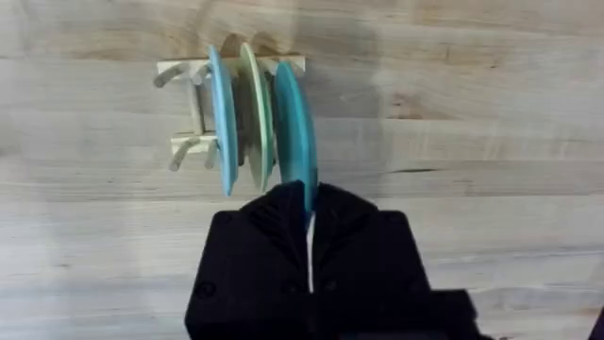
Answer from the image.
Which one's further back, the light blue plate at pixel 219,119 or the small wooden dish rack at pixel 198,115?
The small wooden dish rack
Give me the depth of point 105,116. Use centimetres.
31.4 centimetres
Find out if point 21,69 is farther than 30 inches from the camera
No
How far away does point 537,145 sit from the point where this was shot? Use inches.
15.5 inches
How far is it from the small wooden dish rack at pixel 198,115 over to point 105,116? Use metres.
0.084 metres
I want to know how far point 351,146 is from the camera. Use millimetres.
360 millimetres
